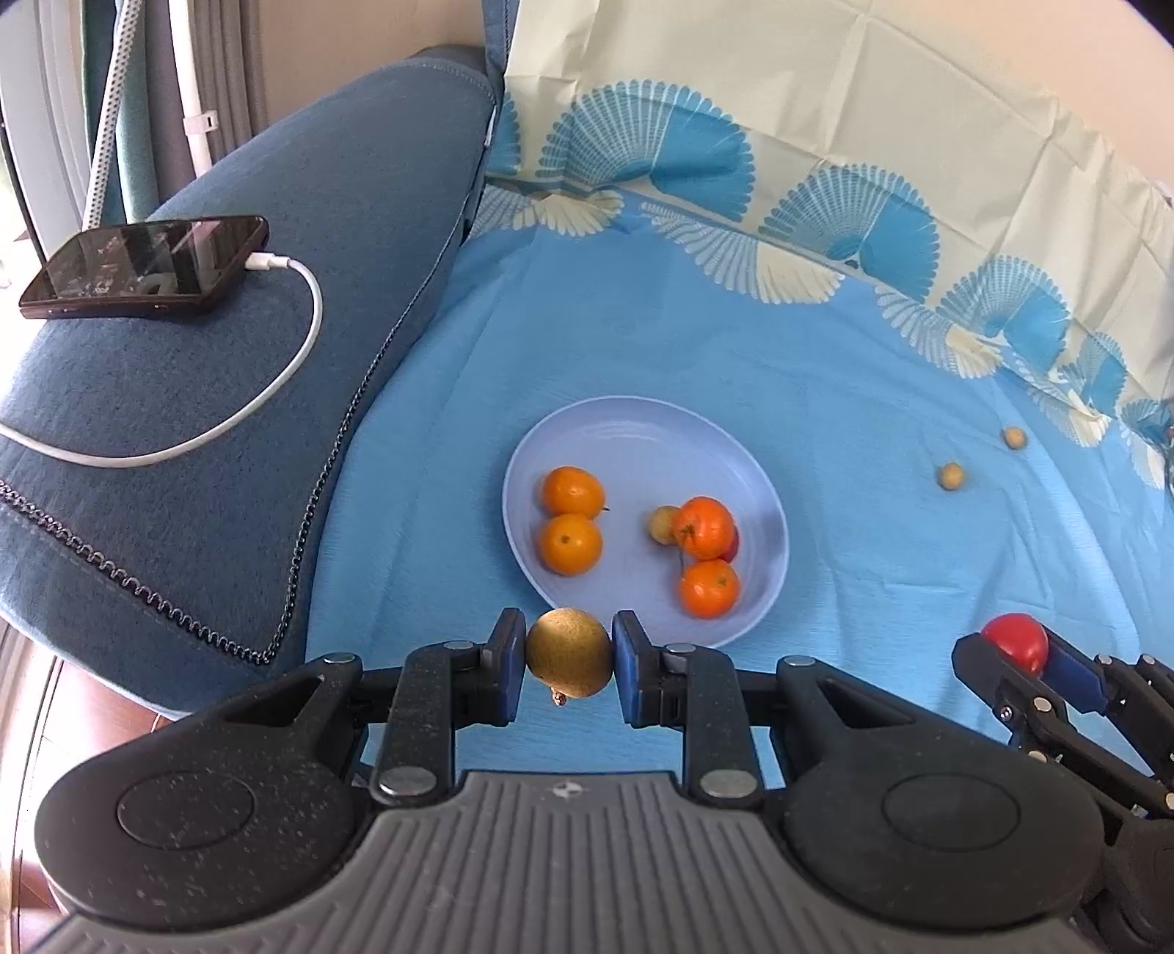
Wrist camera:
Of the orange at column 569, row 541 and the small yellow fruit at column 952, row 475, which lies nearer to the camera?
orange
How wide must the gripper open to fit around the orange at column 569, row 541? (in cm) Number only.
3.8
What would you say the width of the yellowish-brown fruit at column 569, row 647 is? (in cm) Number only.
2.1
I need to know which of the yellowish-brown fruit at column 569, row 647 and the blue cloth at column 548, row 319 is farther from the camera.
blue cloth
